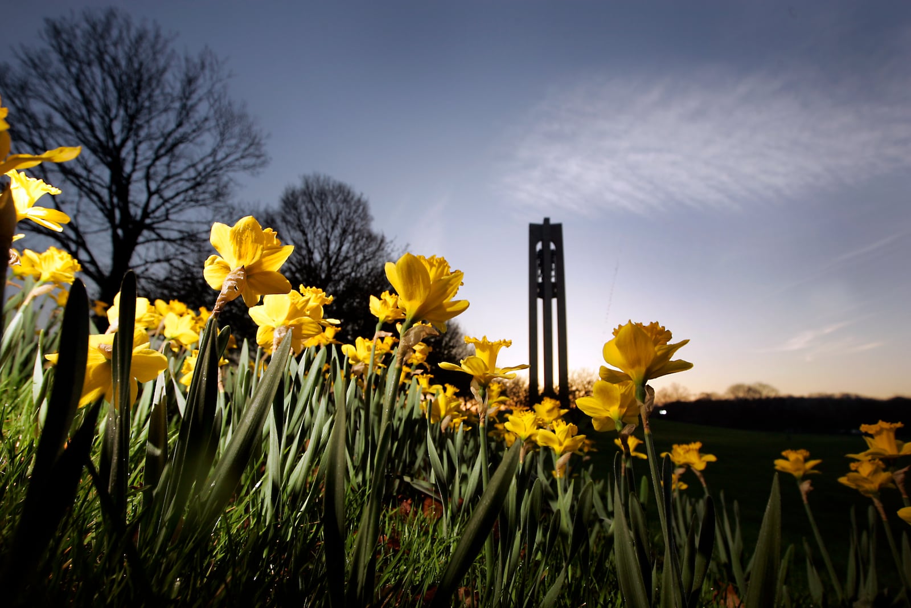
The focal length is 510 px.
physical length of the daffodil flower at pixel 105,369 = 0.090 meters.
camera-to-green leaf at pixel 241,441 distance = 0.403 meters.
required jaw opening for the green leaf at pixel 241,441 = 0.019 meters.
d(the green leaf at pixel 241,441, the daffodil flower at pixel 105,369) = 0.124 meters.
